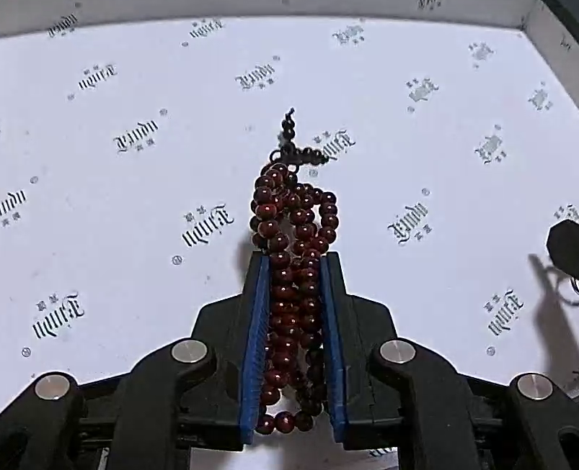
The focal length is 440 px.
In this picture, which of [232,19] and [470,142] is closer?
[470,142]

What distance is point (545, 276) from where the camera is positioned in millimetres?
153

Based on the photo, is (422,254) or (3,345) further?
(422,254)

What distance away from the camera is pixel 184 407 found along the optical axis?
74 millimetres

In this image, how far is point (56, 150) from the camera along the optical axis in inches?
6.12

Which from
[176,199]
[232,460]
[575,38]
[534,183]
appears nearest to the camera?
[232,460]

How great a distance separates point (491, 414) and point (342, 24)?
0.199 m

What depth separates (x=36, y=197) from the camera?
14.5 cm

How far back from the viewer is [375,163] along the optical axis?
6.67 inches

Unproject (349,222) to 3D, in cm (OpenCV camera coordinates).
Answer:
(2.1, -0.4, 15.6)

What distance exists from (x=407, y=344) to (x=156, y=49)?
17.1 cm

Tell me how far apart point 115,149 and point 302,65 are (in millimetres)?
92

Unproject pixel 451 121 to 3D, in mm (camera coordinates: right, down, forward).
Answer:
(73, -50, 186)

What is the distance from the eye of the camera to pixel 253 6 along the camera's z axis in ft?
0.659

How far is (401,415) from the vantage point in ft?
0.238

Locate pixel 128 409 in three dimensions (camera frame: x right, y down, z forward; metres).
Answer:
(-0.026, 0.030, 0.067)

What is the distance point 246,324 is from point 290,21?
0.558 ft

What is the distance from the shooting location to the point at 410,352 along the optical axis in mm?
82

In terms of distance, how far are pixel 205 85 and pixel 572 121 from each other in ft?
0.621

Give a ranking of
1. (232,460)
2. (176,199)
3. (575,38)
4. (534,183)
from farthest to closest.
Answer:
(575,38) → (534,183) → (176,199) → (232,460)

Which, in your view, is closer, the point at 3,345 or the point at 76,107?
the point at 3,345

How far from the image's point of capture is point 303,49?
19.7 cm

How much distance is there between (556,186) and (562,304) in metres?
0.058
